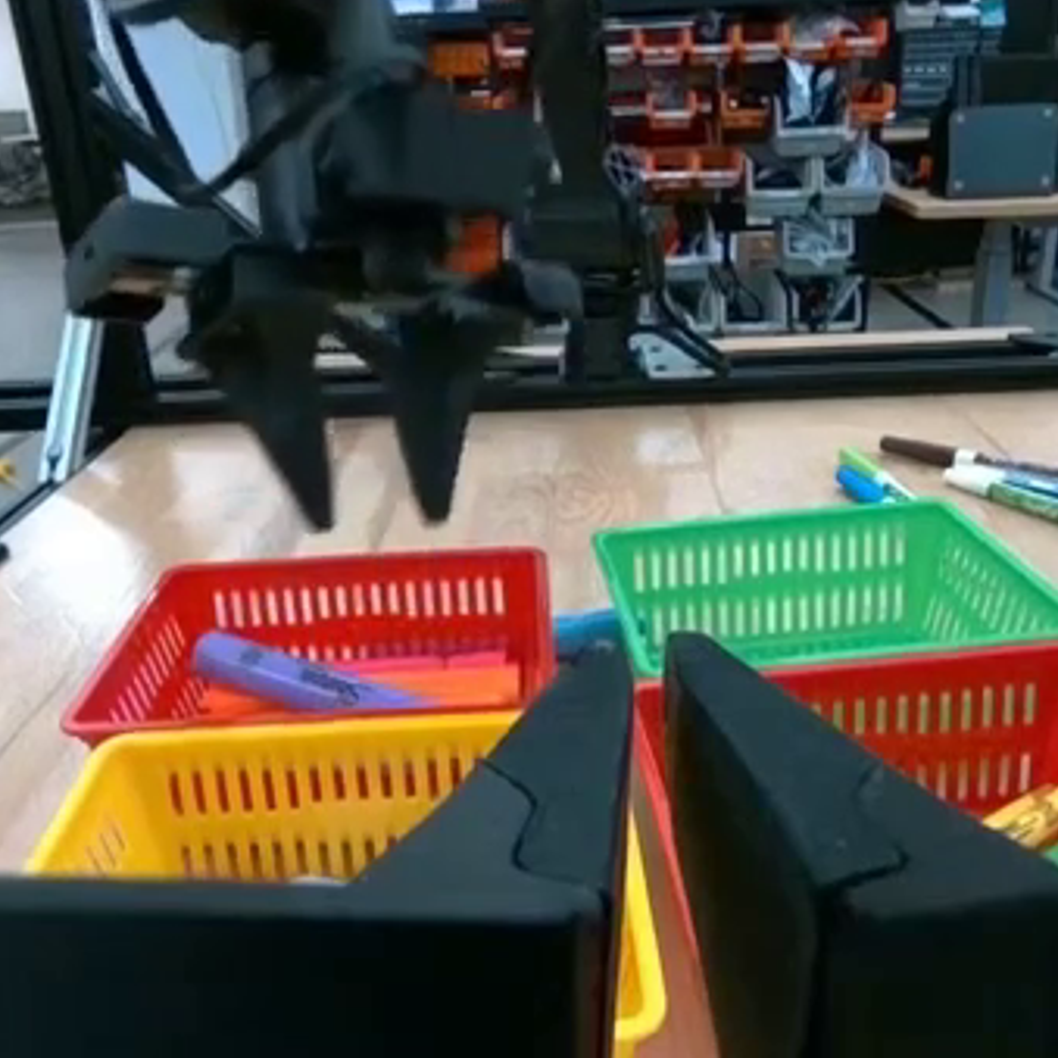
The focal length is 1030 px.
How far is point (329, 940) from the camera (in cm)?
3.6
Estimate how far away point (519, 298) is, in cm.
39.2
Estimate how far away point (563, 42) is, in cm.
65.1
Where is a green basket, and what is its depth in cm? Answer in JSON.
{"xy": [828, 585], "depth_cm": 42.9}
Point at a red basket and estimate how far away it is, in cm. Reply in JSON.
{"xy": [447, 603], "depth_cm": 41.2}
